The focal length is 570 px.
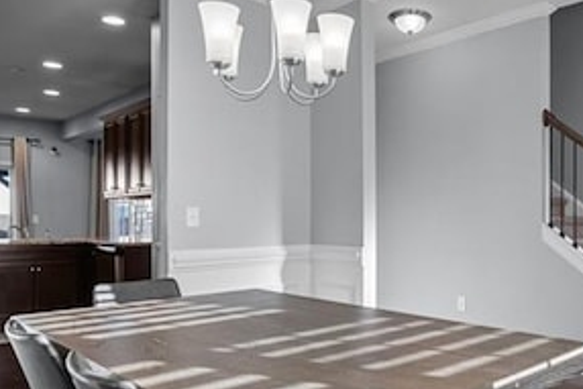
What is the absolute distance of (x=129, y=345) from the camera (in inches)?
74.6

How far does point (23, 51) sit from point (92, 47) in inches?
28.3

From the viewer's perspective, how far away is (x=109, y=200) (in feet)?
27.3

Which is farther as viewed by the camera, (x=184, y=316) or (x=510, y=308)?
(x=510, y=308)

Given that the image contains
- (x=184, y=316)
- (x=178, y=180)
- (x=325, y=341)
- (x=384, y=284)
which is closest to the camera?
(x=325, y=341)

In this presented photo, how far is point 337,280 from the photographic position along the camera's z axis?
411 cm

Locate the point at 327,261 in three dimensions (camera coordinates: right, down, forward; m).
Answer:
(0.29, 0.49, 4.20)

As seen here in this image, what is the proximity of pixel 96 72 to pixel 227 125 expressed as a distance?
3341 mm

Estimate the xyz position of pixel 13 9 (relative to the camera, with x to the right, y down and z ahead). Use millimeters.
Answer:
(-2010, -1395, 4952)

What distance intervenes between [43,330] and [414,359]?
1299 millimetres

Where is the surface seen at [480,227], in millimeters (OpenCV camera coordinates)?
(1572, 272, 4532)

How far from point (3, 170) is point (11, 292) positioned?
4.10 metres

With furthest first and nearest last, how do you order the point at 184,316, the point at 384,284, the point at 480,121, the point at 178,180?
the point at 384,284 → the point at 480,121 → the point at 178,180 → the point at 184,316

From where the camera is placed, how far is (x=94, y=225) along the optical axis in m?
9.83

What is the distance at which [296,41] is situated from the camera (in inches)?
82.1

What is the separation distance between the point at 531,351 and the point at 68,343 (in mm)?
1421

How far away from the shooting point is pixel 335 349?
1721 millimetres

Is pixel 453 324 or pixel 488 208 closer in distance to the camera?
pixel 453 324

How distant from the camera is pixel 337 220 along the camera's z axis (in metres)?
4.14

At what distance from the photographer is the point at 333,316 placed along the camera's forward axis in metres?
2.25

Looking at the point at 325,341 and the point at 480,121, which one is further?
the point at 480,121

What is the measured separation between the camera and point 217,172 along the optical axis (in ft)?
13.1

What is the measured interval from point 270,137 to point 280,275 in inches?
39.1
